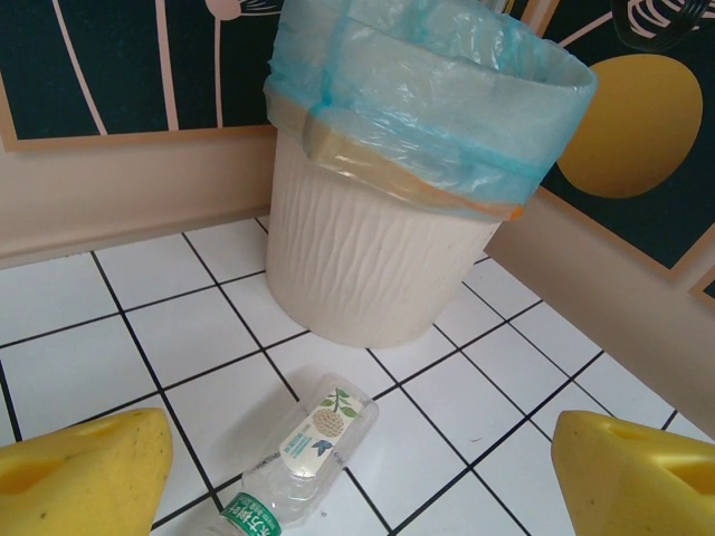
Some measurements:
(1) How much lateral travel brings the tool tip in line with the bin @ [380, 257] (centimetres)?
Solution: 1.8 centimetres right.
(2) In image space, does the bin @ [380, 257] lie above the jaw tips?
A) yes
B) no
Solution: A)
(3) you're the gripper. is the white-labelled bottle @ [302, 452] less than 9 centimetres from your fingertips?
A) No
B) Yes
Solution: A)
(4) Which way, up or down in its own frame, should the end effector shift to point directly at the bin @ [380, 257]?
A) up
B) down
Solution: B)
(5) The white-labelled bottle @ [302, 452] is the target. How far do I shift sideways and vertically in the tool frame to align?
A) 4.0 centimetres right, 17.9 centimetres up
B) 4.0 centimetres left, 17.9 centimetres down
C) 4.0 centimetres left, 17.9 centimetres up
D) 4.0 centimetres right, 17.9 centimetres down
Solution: B)
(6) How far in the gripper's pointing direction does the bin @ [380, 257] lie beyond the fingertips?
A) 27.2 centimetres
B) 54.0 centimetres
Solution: A)
